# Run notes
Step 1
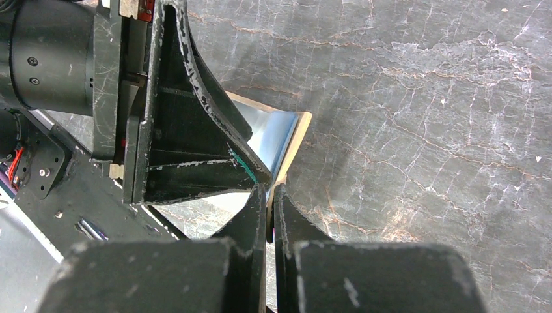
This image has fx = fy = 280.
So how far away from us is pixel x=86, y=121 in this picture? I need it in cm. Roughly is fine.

33

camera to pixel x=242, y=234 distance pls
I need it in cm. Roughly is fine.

8

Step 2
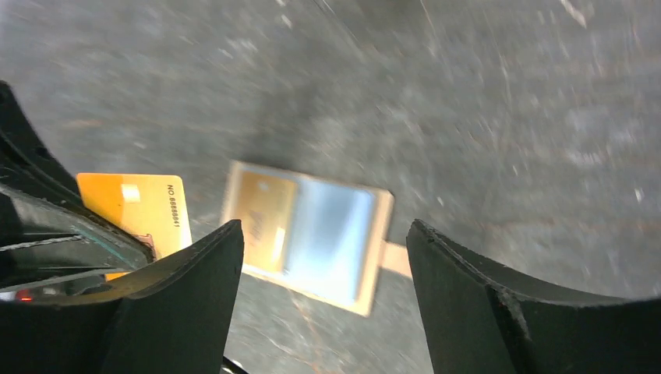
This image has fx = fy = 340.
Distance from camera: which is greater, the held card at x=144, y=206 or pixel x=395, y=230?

pixel x=395, y=230

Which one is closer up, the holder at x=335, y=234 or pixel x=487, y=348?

pixel x=487, y=348

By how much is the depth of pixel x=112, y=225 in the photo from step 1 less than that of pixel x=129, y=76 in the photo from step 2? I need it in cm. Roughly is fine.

9

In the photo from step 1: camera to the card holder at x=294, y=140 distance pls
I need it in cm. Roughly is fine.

17

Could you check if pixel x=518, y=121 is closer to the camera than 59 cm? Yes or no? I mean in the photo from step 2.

Yes

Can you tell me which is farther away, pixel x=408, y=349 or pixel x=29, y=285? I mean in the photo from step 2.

pixel x=408, y=349

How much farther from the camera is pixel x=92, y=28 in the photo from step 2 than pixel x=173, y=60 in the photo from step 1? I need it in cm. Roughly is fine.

31

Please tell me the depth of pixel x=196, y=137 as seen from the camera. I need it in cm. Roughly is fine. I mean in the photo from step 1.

15

